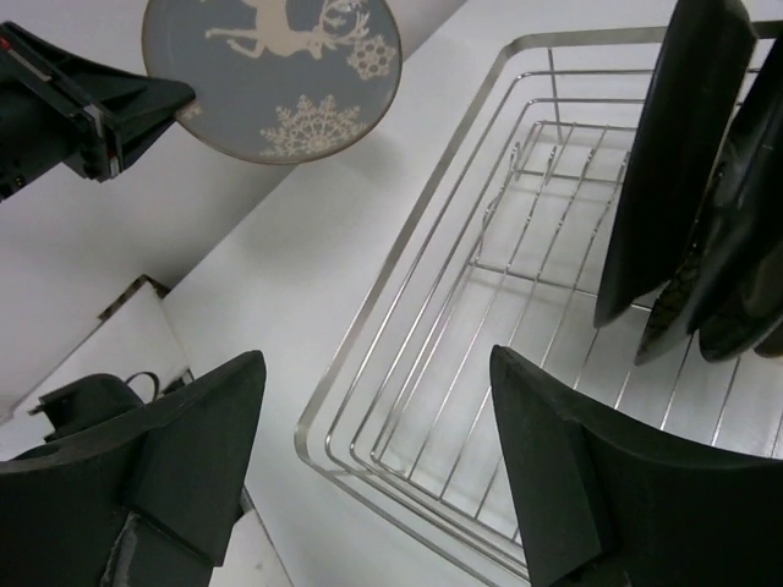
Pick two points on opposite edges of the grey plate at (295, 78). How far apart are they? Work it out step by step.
Real size ≈ 17.7 cm
Opposite edges: (182, 81), (398, 81)
Size in pixels = 398 − 182 = 216 px
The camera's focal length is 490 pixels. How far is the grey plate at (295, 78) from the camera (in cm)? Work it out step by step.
Distance from the camera = focal length × real size ÷ size in pixels = 490 × 17.7 ÷ 216 = 40.2 cm
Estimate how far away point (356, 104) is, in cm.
40.3
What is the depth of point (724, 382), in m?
0.331
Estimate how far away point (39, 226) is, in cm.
58.6
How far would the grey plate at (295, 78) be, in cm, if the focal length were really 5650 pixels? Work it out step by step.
Distance from the camera = focal length × real size ÷ size in pixels = 5650 × 17.7 ÷ 216 = 463.0 cm
